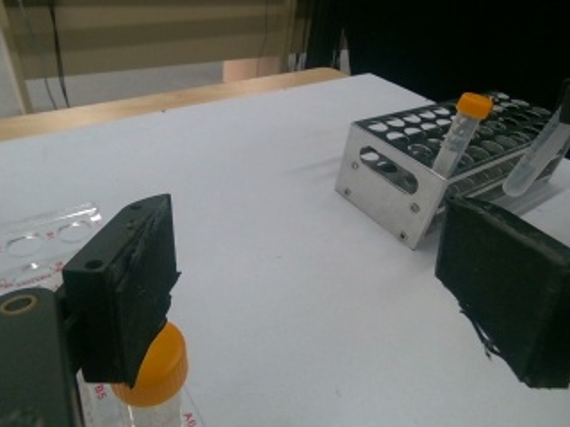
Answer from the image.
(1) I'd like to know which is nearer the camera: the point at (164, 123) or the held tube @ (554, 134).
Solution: the held tube @ (554, 134)
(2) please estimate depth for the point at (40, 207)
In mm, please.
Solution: 315 mm
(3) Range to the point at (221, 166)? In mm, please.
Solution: 400 mm
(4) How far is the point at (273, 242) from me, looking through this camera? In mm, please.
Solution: 320 mm
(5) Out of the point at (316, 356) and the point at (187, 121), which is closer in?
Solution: the point at (316, 356)
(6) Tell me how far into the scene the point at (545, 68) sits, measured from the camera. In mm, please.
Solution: 978 mm
